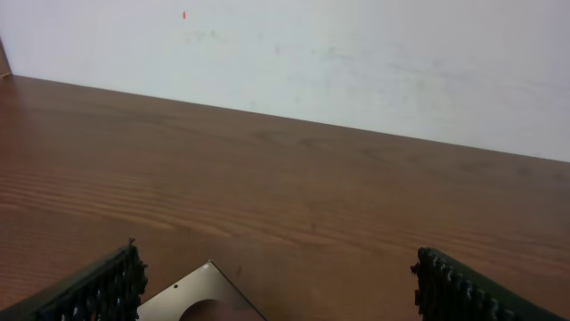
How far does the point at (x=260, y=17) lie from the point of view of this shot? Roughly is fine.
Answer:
Roughly 52 centimeters from the viewpoint.
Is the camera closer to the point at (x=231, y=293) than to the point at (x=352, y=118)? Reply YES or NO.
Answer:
YES
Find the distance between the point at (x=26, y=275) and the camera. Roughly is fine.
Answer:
24 centimeters from the camera.
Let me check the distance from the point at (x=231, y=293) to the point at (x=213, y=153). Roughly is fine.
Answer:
24 centimeters or so.
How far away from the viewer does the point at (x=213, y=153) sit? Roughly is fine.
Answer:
The camera is 45 centimeters from the point at (x=213, y=153).
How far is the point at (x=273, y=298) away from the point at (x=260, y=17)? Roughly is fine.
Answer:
The distance is about 47 centimeters.
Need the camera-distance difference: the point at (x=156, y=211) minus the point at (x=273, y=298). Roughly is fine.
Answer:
Approximately 7 centimeters.
